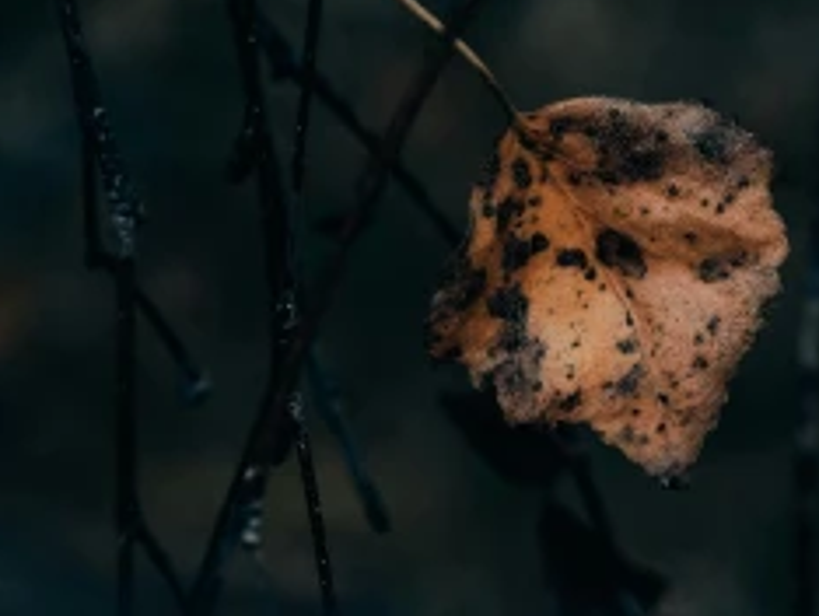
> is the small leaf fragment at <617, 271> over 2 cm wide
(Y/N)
Y
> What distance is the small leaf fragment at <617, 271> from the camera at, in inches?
12.9
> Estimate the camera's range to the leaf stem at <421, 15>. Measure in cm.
30.9
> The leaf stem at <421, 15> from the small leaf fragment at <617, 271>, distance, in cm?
3.6
